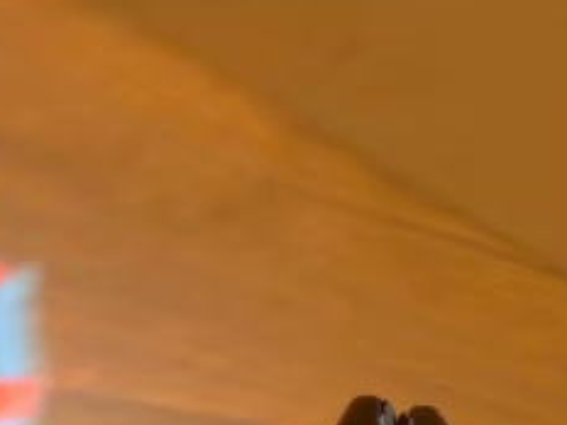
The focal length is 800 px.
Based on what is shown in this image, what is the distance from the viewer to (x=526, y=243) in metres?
0.51

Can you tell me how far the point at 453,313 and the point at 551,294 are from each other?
0.12 metres

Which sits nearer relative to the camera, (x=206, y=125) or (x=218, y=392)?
(x=218, y=392)

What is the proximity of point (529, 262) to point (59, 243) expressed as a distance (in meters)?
0.32

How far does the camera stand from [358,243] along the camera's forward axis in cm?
39.8

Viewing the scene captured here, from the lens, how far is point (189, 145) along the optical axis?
1.151 ft

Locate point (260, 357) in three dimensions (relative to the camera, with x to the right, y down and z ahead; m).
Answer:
(-0.008, 0.057, 0.326)

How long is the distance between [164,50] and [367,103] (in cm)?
10.3

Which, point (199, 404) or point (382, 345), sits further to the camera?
point (382, 345)

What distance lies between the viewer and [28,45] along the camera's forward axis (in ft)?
1.04

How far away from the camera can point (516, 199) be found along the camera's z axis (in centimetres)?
46.7

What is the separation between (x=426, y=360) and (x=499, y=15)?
0.17 m

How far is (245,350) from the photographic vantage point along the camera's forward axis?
0.32m

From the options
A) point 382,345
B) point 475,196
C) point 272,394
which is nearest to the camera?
point 272,394

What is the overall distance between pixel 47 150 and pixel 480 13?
18.6 cm

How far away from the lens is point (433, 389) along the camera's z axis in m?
0.39

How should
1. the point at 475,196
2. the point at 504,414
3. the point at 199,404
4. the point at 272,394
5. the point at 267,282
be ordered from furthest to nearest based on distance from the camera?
the point at 475,196 → the point at 504,414 → the point at 267,282 → the point at 272,394 → the point at 199,404

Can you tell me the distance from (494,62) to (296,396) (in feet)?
0.58

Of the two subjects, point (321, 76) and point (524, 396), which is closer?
point (321, 76)

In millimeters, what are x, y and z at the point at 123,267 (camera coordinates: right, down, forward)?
(-56, 19, 301)

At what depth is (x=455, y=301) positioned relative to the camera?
43.5 centimetres

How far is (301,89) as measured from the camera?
38.8 centimetres

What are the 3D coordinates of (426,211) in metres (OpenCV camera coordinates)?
(0.083, -0.001, 0.452)
